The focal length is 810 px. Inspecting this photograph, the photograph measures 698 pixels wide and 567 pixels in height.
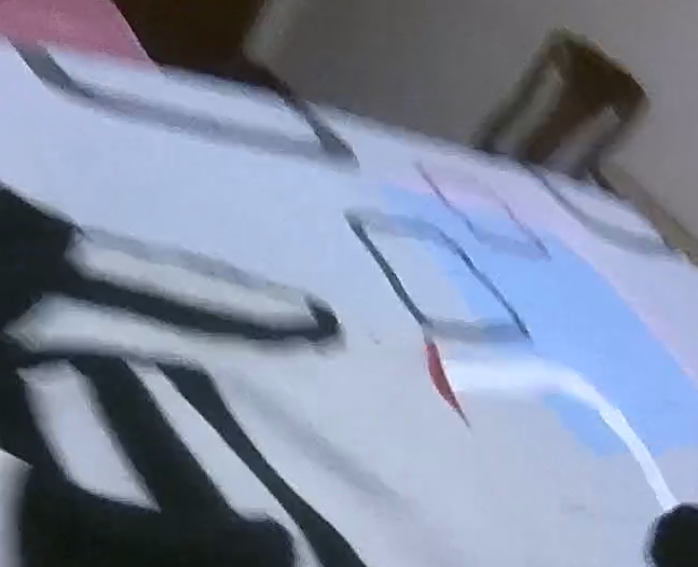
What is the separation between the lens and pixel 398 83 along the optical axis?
2.96 m

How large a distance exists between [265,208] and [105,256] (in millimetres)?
150

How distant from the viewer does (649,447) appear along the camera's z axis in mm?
467

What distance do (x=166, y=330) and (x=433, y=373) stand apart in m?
0.13

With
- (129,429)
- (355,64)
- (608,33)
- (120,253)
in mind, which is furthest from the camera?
(355,64)

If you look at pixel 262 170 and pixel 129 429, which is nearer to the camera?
pixel 129 429

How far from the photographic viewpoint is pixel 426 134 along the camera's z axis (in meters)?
2.84

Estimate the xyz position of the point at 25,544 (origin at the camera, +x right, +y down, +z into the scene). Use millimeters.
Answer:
(-77, 62, 174)

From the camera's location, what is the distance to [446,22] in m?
2.81

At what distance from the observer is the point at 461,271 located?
0.52m

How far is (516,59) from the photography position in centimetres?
257.5

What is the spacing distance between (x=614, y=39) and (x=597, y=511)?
2.24m

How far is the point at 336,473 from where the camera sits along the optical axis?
0.27 metres

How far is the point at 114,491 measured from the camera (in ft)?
0.69

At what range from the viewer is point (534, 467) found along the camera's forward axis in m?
0.37

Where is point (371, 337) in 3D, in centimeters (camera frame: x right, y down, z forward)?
(1.0, 2.5, 37.1)

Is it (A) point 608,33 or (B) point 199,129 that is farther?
(A) point 608,33

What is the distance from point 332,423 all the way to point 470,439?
0.09 metres

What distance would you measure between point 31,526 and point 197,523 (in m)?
0.05

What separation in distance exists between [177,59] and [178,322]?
121.08 inches

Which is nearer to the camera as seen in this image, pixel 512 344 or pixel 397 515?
pixel 397 515

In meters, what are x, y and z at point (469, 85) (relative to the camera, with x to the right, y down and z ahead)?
(0.430, -0.690, 2.707)

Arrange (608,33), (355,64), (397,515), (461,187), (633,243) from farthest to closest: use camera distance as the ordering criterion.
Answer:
1. (355,64)
2. (608,33)
3. (633,243)
4. (461,187)
5. (397,515)
